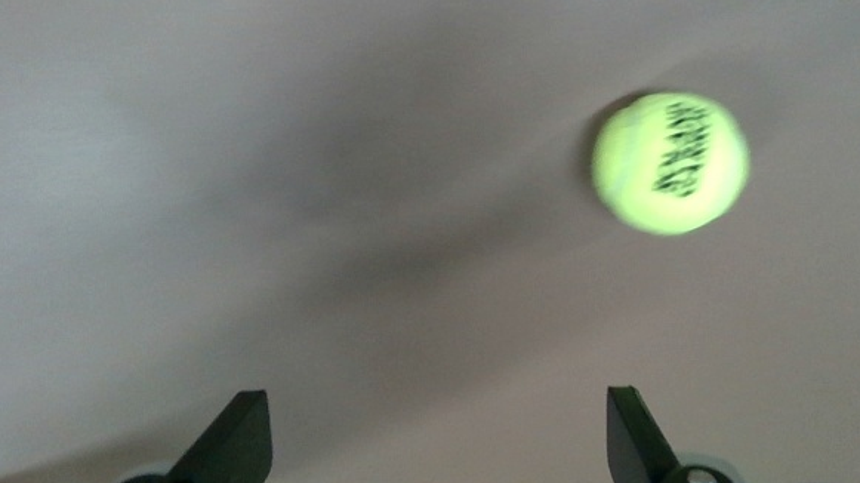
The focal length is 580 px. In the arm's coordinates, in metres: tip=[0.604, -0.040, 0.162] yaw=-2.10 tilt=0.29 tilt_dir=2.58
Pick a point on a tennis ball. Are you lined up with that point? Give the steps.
Tennis ball: at (669, 154)
Spot straight below the gripper: (456, 176)
Gap right in the picture ≈ 0.098 m
Gap up in the picture ≈ 0.032 m
Picture right, in the arm's axes = (cos(yaw), sin(yaw)) = (cos(-2.10), sin(-2.10)) = (-0.505, -0.863)
Picture up, in the arm's axes = (-sin(yaw), cos(yaw)) = (0.863, -0.505)
Move = gap right * picture right + gap up * picture up = 0.098 * (-0.505, -0.863) + 0.032 * (0.863, -0.505) = (-0.022, -0.101) m
Target = tip + move = (0.604, -0.040) + (-0.022, -0.101) = (0.582, -0.141) m
Length of the move = sqrt((-0.022)^2 + (-0.101)^2) = 0.103 m
Lined up (within 0.02 m)? 0.103 >= 0.02, so no
